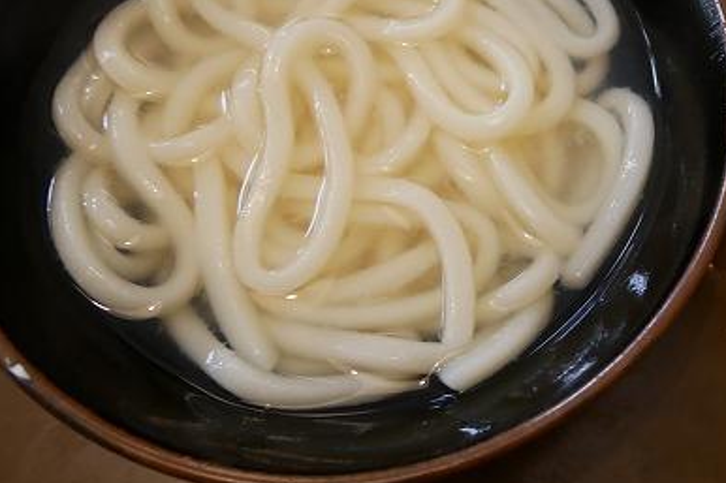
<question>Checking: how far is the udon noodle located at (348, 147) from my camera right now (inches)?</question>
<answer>10.6in</answer>
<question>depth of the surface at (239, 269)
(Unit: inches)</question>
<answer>10.1in</answer>
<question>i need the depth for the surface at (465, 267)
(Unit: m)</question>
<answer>0.260m</answer>
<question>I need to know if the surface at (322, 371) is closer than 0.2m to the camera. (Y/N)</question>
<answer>N</answer>
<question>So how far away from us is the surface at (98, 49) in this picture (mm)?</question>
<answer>275mm</answer>
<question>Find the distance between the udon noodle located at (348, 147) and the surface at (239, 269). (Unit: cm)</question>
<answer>3.7cm</answer>
